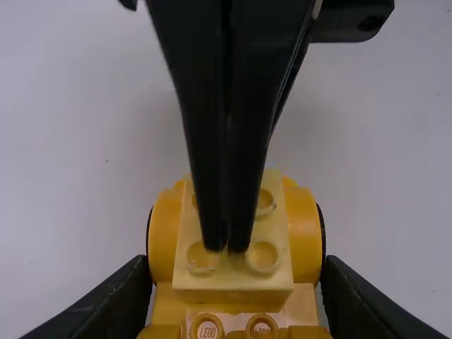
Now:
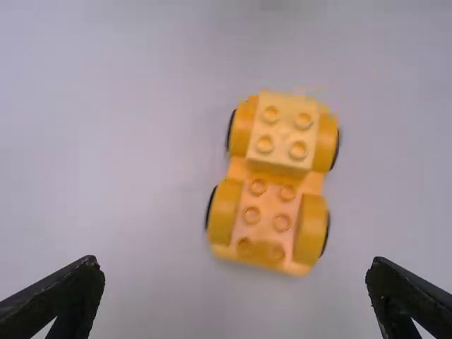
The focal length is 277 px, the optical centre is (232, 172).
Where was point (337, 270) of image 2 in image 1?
out of view
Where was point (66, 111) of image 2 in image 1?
out of view
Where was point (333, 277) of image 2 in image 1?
out of view
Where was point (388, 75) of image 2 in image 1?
[335, 136]
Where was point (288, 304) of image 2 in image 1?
out of view
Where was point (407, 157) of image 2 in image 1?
[401, 235]
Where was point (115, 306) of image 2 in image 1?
out of view
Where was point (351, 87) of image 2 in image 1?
[297, 157]
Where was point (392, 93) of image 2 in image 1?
[348, 155]
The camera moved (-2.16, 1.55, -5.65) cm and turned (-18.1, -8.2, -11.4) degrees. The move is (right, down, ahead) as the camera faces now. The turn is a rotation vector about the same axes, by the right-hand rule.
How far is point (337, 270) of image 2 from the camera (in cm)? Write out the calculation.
Match in image 1: out of view, so can't triangulate
Depth ≈ 15.2 cm
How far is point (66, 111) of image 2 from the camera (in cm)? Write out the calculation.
Match in image 1: out of view, so can't triangulate
Depth ≈ 19.4 cm
